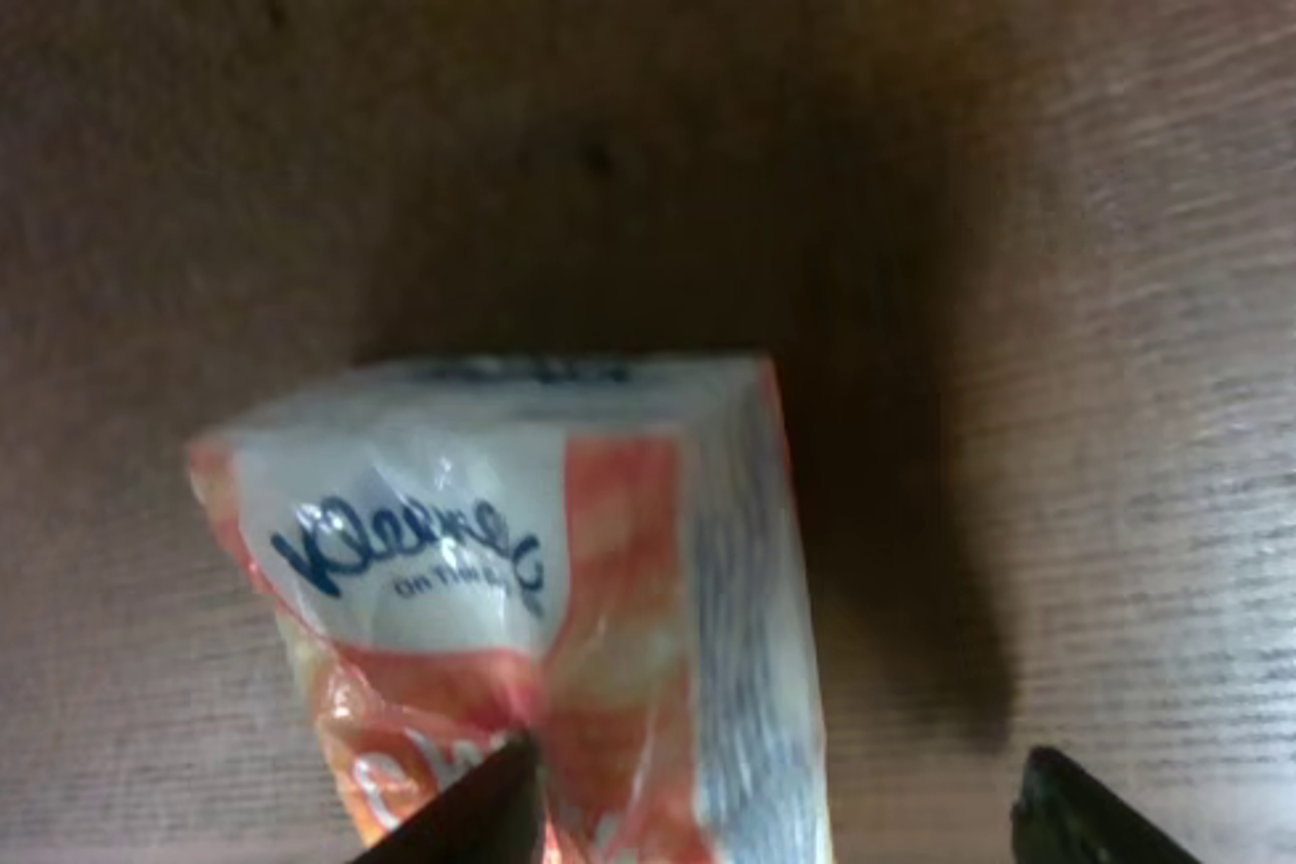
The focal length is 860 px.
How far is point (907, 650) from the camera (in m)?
0.10
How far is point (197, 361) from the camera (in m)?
0.10
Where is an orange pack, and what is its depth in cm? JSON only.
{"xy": [504, 526], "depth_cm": 7.4}
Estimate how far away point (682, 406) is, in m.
0.08
